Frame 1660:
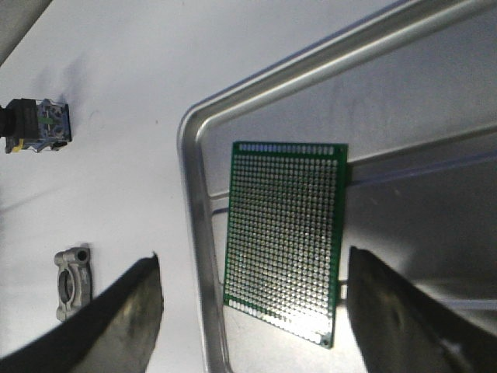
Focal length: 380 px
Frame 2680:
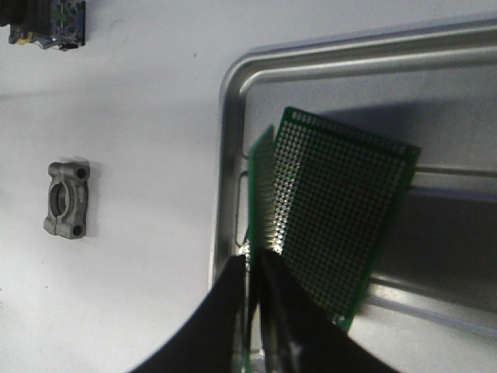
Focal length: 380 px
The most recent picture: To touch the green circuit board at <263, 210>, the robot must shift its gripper 0.3 centimetres right, 1.7 centimetres up and 1.4 centimetres forward.
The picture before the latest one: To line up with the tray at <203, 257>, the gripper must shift left.
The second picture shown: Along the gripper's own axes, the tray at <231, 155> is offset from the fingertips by 1.1 centimetres left, 1.5 centimetres up and 8.0 centimetres forward.
